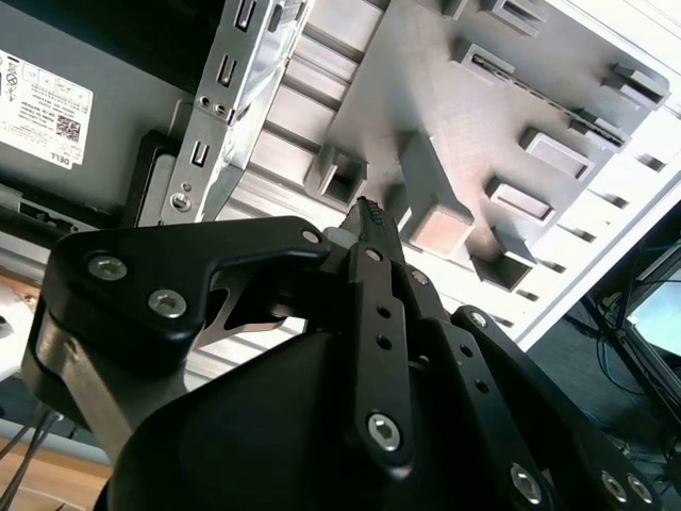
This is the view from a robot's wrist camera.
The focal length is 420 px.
[request] Tell me the distance from the viewpoint to the spot at (369, 312). (Unit: m)
[reply] about 0.095 m
[request] Is the spot at (607, 64) in front of the spot at (203, 309), as seen from the camera? (yes/no)
[reply] no
[request] How far from the spot at (177, 294) is the spot at (609, 426) (m)?
[reply] about 2.191 m
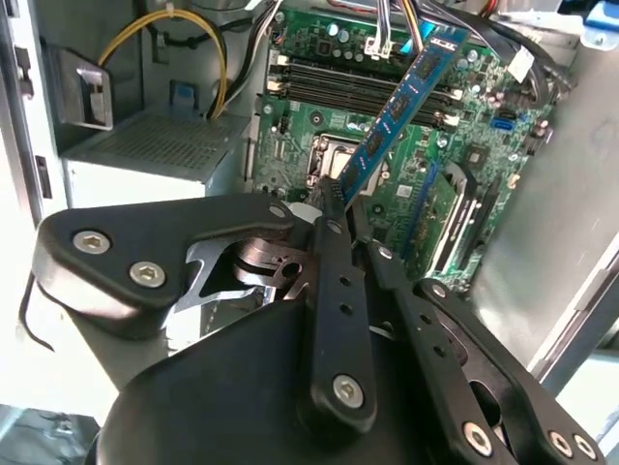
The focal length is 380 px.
[request] Tell me the distance from the viewpoint to the spot at (367, 43). (Unit: m)
[reply] about 0.283 m
[request] Is the spot at (511, 17) in front of the spot at (567, 143), as seen from the camera? (yes/no)
[reply] yes
[request] How far from the spot at (511, 17) is the spot at (367, 43) (m)?
[reply] about 0.096 m
